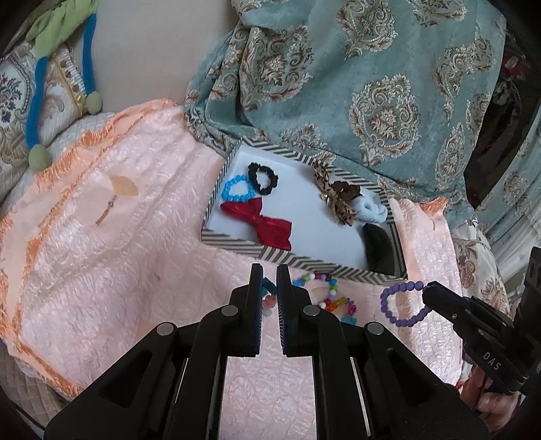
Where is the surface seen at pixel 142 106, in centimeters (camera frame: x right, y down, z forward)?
(-32.5, -29.9, 40.7)

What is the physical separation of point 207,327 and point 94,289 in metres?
0.20

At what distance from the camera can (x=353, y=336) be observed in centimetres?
6.6

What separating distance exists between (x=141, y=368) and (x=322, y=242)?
0.988 feet

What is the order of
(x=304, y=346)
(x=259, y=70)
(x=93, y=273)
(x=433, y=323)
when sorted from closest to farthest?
(x=304, y=346) → (x=93, y=273) → (x=433, y=323) → (x=259, y=70)

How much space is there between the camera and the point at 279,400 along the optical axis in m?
0.17

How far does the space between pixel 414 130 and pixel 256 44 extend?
43.2cm

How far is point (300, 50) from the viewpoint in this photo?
347mm

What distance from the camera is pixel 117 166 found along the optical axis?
11.57 inches

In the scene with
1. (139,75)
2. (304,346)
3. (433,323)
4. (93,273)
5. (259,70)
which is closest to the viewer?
(304,346)

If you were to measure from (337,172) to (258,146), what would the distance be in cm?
17.1

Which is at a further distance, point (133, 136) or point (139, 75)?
point (139, 75)

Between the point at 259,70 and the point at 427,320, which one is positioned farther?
the point at 259,70

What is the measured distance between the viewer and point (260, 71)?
0.36 metres

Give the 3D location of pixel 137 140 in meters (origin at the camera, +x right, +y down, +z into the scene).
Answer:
(-0.258, -0.160, 0.331)

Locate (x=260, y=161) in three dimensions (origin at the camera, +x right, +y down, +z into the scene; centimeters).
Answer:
(-1.5, -11.8, 39.6)

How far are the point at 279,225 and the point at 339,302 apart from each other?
0.455 ft

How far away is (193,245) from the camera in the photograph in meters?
0.26

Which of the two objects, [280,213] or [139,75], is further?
[139,75]

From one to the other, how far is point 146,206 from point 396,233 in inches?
16.98

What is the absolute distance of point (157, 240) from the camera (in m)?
0.23

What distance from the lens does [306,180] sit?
1.312 ft

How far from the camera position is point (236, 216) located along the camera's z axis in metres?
0.28
